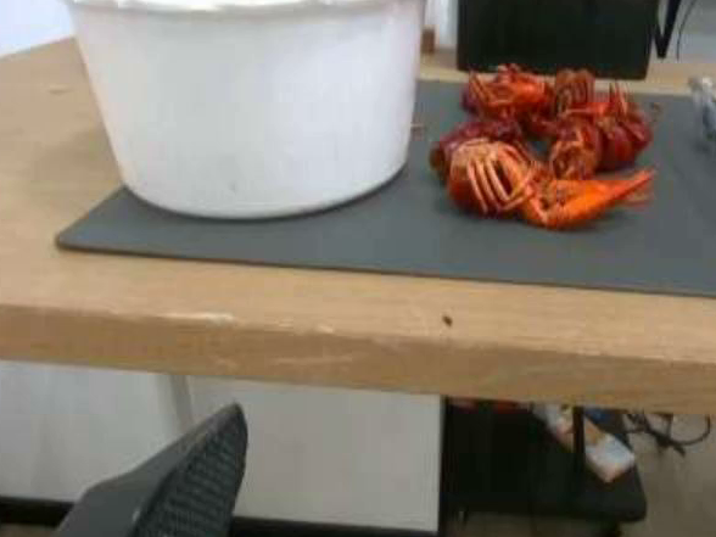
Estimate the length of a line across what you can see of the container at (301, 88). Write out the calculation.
Actual size: about 18.6 cm
Edge pixels: (93, 88), (414, 88)
Size in the image = 414 - 93 = 321 px
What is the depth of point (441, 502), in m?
1.21
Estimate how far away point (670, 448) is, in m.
1.49
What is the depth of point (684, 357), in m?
0.26
